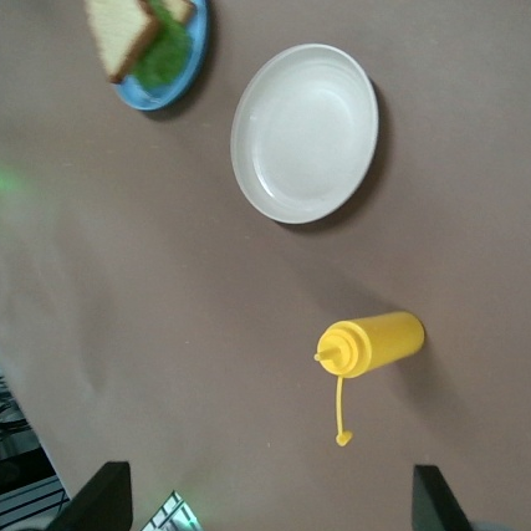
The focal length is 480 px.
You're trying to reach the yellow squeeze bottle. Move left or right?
Right
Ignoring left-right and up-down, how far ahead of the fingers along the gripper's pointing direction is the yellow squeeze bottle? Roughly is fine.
9 in
